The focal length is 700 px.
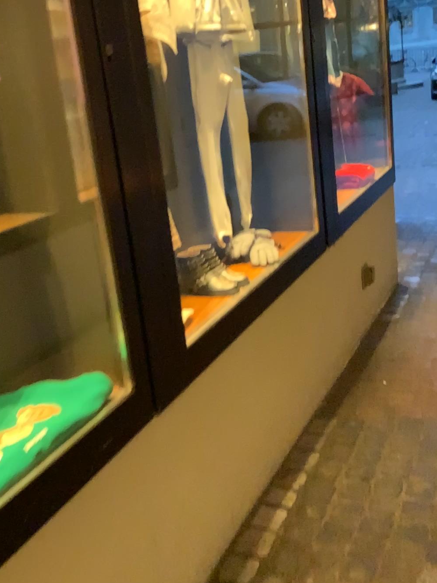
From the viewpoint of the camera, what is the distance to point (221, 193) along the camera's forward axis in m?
2.45

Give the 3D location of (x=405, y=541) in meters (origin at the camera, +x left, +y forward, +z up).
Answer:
(-0.51, 1.96, -0.68)

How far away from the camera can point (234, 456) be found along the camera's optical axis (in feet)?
6.85

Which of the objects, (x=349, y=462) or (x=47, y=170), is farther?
(x=349, y=462)

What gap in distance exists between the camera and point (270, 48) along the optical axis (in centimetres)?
254

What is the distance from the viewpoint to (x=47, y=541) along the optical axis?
1.31 m

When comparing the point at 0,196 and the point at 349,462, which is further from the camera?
the point at 349,462

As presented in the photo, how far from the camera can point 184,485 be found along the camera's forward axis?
5.94ft

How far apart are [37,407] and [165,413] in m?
0.39

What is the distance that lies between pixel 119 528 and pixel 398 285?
2.82 m

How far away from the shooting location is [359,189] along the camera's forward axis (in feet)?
10.3

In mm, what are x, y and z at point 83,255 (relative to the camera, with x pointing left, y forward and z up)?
(297, 1544, 79)

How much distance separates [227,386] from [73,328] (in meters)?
0.57

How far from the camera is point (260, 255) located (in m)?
2.33

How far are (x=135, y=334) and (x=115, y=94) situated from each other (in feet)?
1.70

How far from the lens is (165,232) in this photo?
5.32 ft

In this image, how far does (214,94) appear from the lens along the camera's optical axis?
2.34m

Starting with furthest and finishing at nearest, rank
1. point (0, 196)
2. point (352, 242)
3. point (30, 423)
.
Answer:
point (352, 242) > point (0, 196) > point (30, 423)

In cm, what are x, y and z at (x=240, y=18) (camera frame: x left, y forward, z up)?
(-8, 238, 95)

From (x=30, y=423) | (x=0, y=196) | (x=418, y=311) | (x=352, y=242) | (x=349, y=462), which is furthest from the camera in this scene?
(x=418, y=311)

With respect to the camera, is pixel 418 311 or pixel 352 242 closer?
pixel 352 242

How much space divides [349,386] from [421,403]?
33 centimetres

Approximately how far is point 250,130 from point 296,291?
638 millimetres
